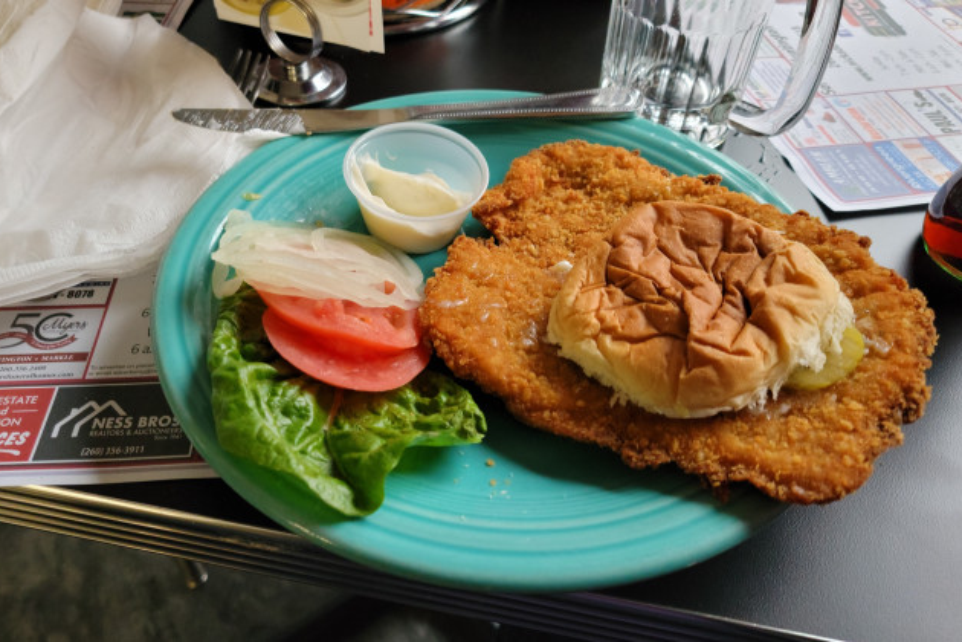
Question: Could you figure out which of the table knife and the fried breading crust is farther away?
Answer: The table knife

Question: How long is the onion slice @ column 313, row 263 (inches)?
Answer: Around 3.5 in

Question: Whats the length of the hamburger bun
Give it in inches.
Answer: Around 4.5 in

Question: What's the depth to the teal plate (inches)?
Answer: Around 12.4 in

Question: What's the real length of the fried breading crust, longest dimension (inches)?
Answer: Around 7.7 in

